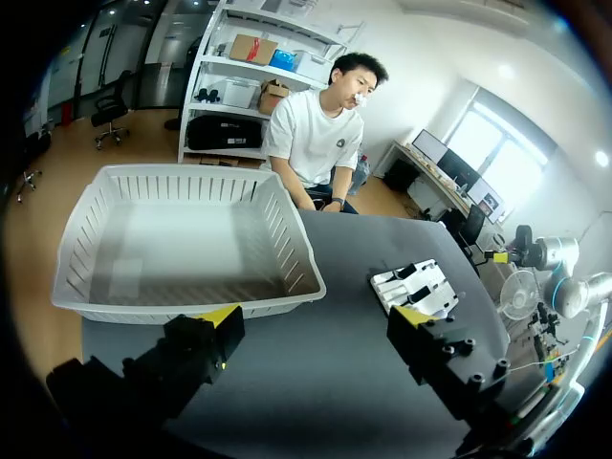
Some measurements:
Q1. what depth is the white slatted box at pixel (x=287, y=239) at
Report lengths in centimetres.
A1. About 29.5 centimetres.

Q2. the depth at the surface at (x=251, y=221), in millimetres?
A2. About 348 millimetres.

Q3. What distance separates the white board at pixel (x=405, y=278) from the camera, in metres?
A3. About 0.416 metres.

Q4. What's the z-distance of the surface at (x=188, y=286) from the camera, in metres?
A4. About 0.224 metres.

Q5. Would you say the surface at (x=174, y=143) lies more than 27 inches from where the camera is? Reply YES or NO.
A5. YES.

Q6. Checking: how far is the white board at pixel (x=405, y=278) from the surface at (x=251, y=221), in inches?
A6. About 13.8 inches.

